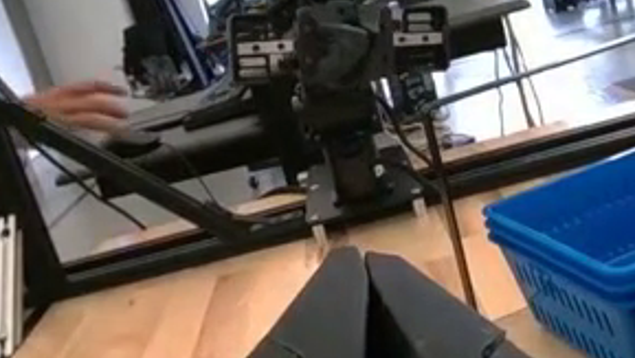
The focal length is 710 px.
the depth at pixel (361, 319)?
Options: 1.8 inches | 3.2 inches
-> 3.2 inches
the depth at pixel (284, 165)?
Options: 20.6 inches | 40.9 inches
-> 40.9 inches
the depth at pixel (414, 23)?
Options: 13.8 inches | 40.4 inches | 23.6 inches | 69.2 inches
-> 23.6 inches
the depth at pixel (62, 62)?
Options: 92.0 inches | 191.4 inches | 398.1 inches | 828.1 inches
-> 191.4 inches
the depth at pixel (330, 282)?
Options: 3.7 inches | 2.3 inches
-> 3.7 inches
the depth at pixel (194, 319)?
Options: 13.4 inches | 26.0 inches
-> 26.0 inches
